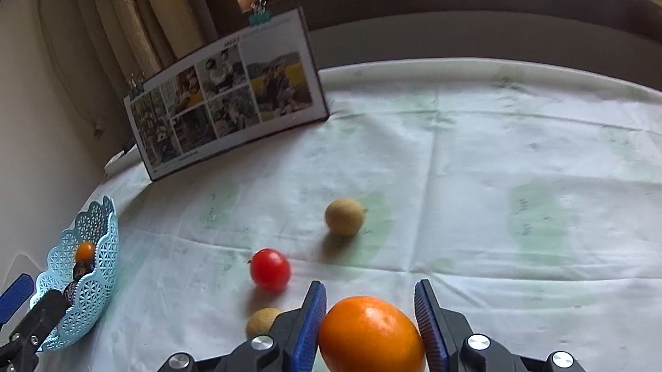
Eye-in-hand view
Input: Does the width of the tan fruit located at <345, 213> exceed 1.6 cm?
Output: Yes
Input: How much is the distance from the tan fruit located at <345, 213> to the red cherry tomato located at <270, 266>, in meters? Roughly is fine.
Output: 0.06 m
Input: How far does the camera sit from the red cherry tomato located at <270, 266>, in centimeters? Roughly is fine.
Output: 17 cm
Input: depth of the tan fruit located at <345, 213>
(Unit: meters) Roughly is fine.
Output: 0.18 m
